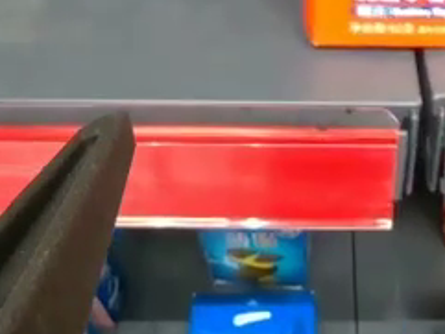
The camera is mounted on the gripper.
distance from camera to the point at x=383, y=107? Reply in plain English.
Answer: About 20.8 centimeters from the camera.
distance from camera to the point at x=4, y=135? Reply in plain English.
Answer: About 23.2 centimeters from the camera.
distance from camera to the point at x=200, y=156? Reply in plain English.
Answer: About 22.2 centimeters from the camera.
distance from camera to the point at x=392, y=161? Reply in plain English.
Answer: About 21.3 centimeters from the camera.
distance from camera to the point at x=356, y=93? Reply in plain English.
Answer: About 21.3 centimeters from the camera.
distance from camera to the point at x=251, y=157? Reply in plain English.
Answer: About 21.9 centimeters from the camera.
